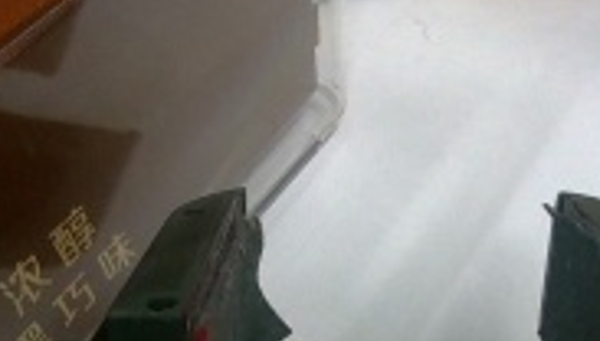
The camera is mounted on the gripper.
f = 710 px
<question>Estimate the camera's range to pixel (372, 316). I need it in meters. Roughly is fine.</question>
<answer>0.12 m.</answer>
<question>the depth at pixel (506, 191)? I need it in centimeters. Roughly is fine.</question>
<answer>14 cm.</answer>
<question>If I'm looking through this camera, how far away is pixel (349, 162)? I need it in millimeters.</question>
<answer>147 mm.</answer>
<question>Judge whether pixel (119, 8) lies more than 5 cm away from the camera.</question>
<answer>Yes.</answer>
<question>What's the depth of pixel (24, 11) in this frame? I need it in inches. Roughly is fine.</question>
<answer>3 in.</answer>
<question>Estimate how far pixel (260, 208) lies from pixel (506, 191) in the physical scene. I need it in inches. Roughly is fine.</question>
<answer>2 in.</answer>
